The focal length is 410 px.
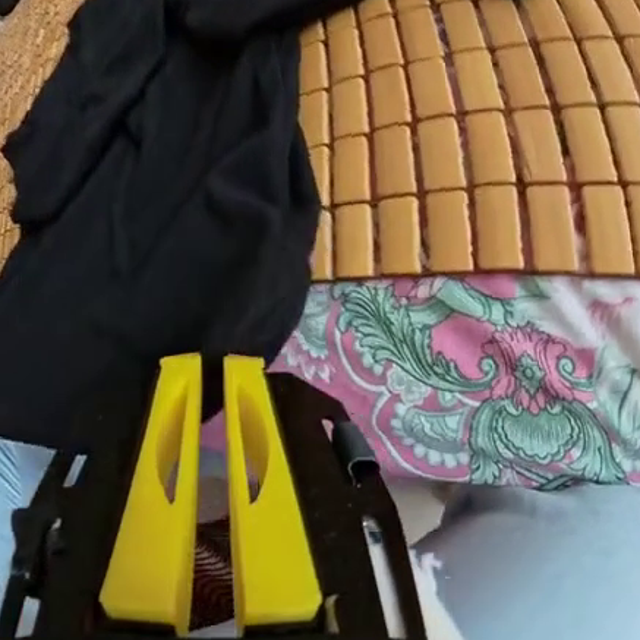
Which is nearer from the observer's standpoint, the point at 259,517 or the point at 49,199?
the point at 259,517

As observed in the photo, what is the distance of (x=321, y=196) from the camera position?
19.8 cm

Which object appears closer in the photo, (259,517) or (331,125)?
(259,517)

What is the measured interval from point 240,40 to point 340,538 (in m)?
0.25

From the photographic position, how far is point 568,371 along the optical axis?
14.7 centimetres

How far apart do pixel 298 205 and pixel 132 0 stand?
0.30 m

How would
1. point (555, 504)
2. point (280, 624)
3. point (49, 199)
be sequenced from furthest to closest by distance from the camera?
point (49, 199), point (555, 504), point (280, 624)

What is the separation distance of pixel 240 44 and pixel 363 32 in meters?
0.07

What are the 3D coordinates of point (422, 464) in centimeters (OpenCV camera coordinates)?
(5.1, 6.7, 18.9)

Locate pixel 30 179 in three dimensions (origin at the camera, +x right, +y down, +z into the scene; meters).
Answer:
(-0.266, -0.143, 0.312)

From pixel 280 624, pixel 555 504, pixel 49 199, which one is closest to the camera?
pixel 280 624

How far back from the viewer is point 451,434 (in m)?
0.17

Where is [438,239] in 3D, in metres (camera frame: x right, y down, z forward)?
(0.050, -0.033, 0.171)

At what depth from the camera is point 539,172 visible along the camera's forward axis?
0.15 meters

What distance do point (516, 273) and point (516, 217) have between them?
0.02 meters

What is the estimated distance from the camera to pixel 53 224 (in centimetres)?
28.5

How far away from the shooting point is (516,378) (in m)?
0.16

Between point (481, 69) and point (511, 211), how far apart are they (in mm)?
70

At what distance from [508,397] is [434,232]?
0.239 ft

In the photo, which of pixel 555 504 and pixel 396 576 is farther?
pixel 555 504

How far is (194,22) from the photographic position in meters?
0.22

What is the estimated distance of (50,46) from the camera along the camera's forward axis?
40.3cm

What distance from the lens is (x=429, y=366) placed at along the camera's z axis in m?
0.17
